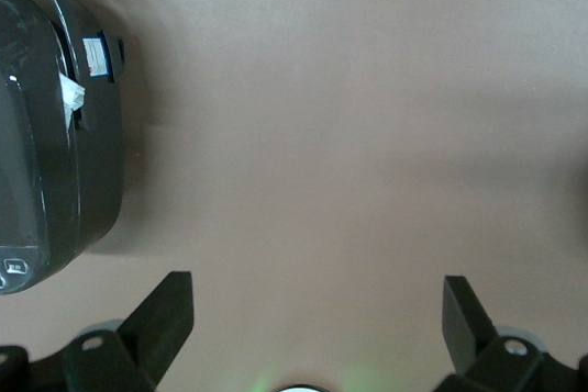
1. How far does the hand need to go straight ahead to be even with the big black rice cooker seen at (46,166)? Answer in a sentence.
The forward offset of the big black rice cooker seen at (46,166) from the gripper's fingertips along the tool axis is 11.3 in.
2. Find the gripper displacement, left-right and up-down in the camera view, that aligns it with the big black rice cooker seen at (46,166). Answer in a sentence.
In the plane normal to the approach direction, the tool must move to align with the big black rice cooker seen at (46,166) by 12.2 in to the left and 0.2 in up.
